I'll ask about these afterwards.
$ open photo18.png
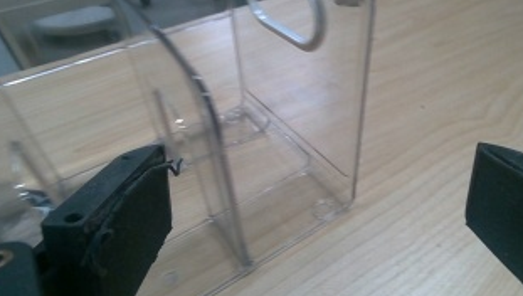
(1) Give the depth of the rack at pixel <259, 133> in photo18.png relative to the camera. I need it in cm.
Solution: 30.0 centimeters
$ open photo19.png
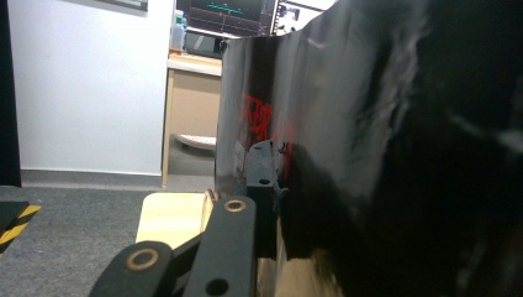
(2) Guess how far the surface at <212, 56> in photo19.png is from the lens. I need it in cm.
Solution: 161.0 centimeters
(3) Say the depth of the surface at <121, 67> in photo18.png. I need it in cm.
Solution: 40.3 centimeters
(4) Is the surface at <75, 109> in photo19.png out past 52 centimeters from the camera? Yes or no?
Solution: Yes
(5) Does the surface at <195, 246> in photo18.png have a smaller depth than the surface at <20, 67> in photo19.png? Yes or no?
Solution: Yes
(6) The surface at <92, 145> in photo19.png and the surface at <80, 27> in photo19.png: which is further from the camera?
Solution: The surface at <92, 145> in photo19.png
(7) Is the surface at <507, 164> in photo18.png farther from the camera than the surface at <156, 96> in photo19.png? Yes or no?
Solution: No
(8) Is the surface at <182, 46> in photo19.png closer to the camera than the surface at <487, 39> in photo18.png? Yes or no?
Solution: No
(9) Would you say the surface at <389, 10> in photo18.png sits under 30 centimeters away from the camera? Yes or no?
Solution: No
